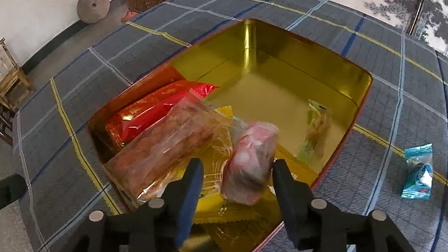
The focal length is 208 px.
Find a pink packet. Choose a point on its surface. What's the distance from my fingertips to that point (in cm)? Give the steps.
Where the fingertips would meet: pixel (238, 165), depth ≈ 12.9 cm
Pink packet: pixel (251, 162), depth ≈ 10.4 cm
Forward = object depth − fingertip depth = 10.4 − 12.9 = -2.5 cm
Right of the fingertips ≈ 0.7 cm
Down from the fingertips ≈ -0.9 cm
Total distance = √(forward² + right² + down²) = √((-2.5)² + 0.7² + (-0.9)²) = 2.7 cm
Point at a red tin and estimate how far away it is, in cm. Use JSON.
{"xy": [359, 91], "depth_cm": 19.8}
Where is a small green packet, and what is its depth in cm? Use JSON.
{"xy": [317, 132], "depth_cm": 18.5}
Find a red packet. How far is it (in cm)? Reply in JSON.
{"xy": [153, 111], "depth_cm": 16.4}
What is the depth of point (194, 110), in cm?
15.9
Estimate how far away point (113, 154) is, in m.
0.149
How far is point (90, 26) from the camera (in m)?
2.070
